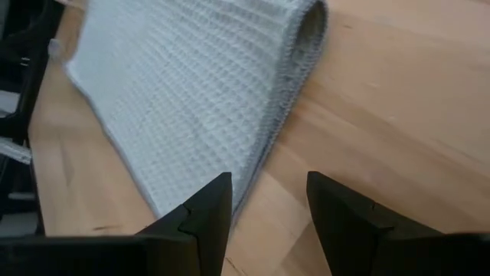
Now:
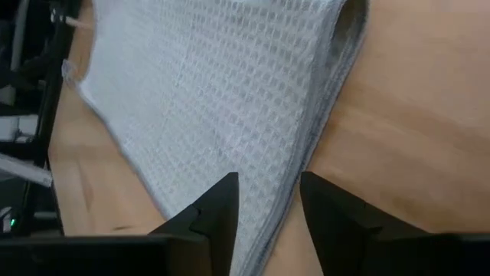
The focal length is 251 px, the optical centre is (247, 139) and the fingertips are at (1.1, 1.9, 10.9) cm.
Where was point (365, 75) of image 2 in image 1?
[323, 76]
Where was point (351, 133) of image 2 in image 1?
[309, 124]
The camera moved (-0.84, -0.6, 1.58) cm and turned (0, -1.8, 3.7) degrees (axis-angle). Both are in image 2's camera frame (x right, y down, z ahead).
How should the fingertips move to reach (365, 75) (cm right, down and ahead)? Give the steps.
Match in image 1: (323, 76)
Lens distortion: small
Corrected for the turn = (323, 76) rotated by (0, 1.8, -3.7) degrees = (327, 70)
Parallax in x = 327 - 365 = -38 px
Pixels from centre = 327 - 247 = 80 px
Depth = (focal length * move right - pixels from centre * move ahead) / parallax = (251 * (-0.84) - 80 * 1.58) / (-38) = (-210.84 - 126.4) / (-38) = -337.24 / (-38) = 8.9 cm
Right of the camera = (x - centre x) * depth / focal length = (365 - 247) * 8.9 / 251 = 4.2 cm
Down from the camera = (y - centre y) * depth / focal length = (75 - 139) * 8.9 / 251 = -2.3 cm
Offset = (right, down, depth) - fingertips = (4.2, -2.3, 8.9) - (1.1, 1.9, 10.9) = (3.1, -4.2, -2.0) cm
Between the fingers? no
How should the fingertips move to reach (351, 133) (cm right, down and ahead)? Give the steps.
Match in image 1: (309, 124)
Lens distortion: small
Corrected for the turn = (309, 124) rotated by (0, 1.8, -3.7) degrees = (316, 120)
Parallax in x = 316 - 351 = -35 px
Pixels from centre = 316 - 247 = 69 px
Depth = (focal length * move right - pixels from centre * move ahead) / parallax = (251 * (-0.84) - 69 * 1.58) / (-35) = (-210.84 - 109.02) / (-35) = -319.86 / (-35) = 9.1 cm
Right of the camera = (x - centre x) * depth / focal length = (351 - 247) * 9.1 / 251 = 3.8 cm
Down from the camera = (y - centre y) * depth / focal length = (133 - 139) * 9.1 / 251 = -0.2 cm
Offset = (right, down, depth) - fingertips = (3.8, -0.2, 9.1) - (1.1, 1.9, 10.9) = (2.7, -2.1, -1.8) cm
Between the fingers? no
